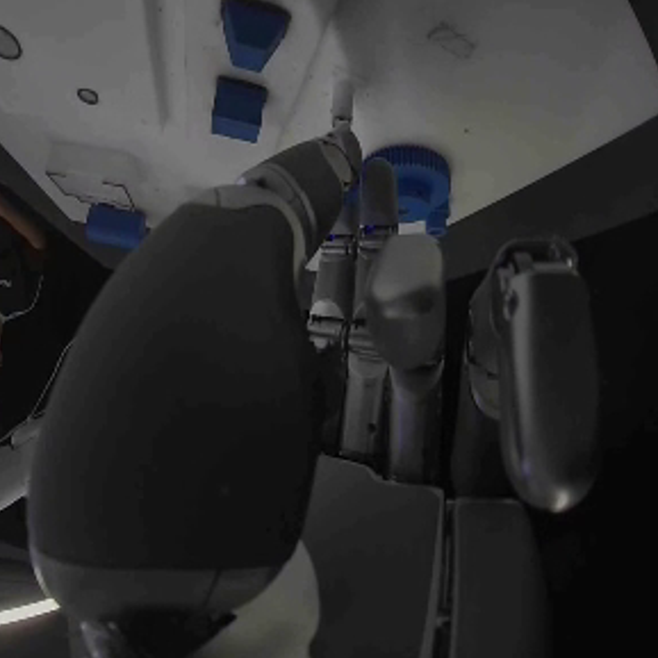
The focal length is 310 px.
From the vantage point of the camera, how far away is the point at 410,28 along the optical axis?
0.093 meters

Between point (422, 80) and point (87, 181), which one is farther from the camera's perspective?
point (87, 181)

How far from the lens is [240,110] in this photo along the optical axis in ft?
0.360

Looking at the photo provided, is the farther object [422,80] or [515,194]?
[515,194]

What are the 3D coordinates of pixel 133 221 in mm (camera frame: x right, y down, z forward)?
(-190, -80, 254)

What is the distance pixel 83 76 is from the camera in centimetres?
9.3

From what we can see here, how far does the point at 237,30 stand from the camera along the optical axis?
0.075 m

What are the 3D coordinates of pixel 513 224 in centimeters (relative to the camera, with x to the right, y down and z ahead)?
(16.2, -6.6, 23.9)

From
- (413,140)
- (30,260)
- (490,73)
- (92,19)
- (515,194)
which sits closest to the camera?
(92,19)

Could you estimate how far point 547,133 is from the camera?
132mm

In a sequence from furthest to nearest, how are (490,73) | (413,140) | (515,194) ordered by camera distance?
(515,194) > (413,140) > (490,73)

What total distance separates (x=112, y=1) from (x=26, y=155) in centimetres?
20.0

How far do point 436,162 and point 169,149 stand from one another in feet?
0.548

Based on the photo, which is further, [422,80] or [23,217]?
[23,217]

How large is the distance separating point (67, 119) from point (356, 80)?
0.180m

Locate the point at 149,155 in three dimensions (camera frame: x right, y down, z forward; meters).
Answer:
(-0.122, -0.094, 0.174)

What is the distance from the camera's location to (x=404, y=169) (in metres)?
0.163

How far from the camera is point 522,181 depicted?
0.578ft

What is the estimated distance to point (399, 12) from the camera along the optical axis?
87 mm

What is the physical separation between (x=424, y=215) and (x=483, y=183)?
0.046 m

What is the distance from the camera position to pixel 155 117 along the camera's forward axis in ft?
0.416

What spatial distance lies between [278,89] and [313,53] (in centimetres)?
2.4

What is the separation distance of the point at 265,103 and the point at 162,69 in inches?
2.04
